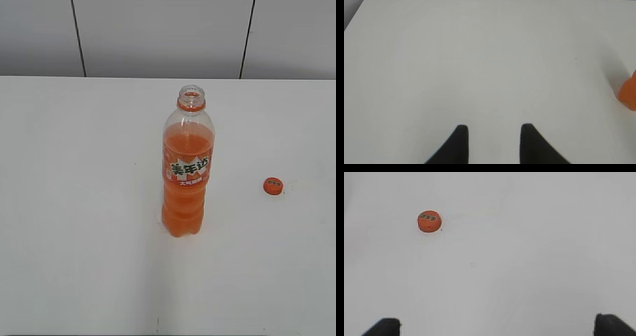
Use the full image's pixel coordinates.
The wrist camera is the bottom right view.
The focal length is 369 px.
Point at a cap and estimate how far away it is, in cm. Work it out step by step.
Pixel: (430, 219)
Endpoints: (417, 221), (442, 221)
Size in the image = 442 − 417 = 25 px
Actual size ≈ 3.1 cm
Distance = focal length × actual size / size in the image = 369 × 3.1 / 25 = 45.8 cm
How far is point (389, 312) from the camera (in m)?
0.412
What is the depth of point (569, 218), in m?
0.490
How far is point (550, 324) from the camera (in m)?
0.394
